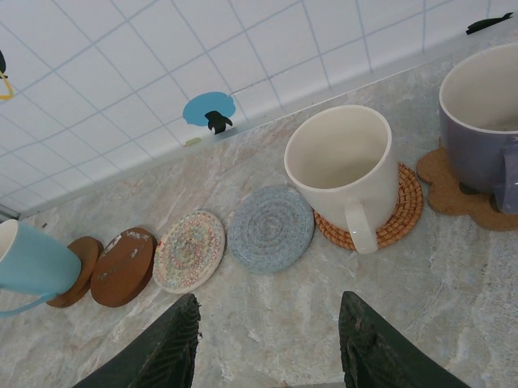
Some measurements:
So if I just push forward from here, do I pass within 31 mm of the cream mug near (341, 163)?
Answer: No.
Along the approach axis only, how far from the fingertips to the patterned coaster near (189, 250) (millimetres)? Digits only.
Answer: 248
In this wrist-cam shot, is the blue cup near (38, 266) on the left or the right side of the fingers?
Answer: left
Find the left/right offset of the grey coaster near (270, 234) relative to the tips of the gripper. Use millimetres. Digits only. Count left as positive.
Answer: -5
Determine whether the brown coaster near (450, 198) is positioned to the right of the gripper in the frame.
Answer: Yes.
Estimate how far the patterned coaster near (189, 250) sits to the left or right of the gripper tips. Use millimetres. Digits only. Count left as positive.
Answer: +94
How far away from the viewer does the blue cup near (38, 266) sit (millimetres)? Digits only.
Answer: 399
